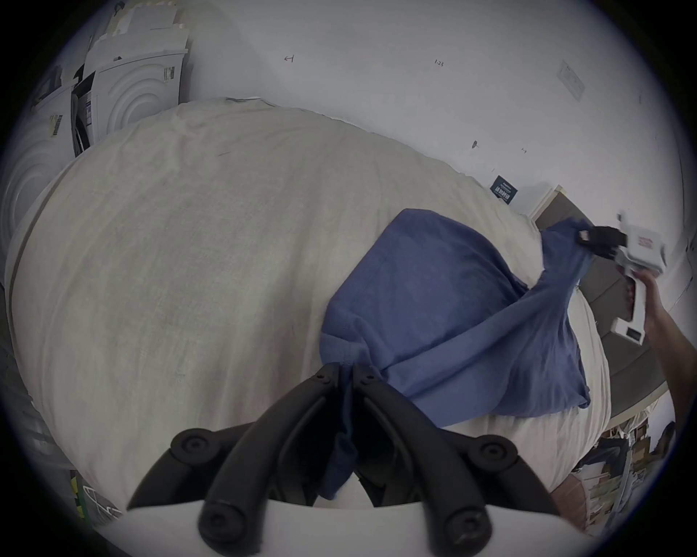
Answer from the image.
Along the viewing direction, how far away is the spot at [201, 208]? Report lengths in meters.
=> 0.183 meters.
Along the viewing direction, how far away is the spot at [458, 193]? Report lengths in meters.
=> 0.513 meters.
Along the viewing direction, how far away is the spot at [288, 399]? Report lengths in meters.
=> 0.071 meters.
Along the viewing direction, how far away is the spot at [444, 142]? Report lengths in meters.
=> 0.780 meters.
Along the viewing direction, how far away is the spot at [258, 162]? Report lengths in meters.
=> 0.270 meters.
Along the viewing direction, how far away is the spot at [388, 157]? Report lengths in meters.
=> 0.488 meters.
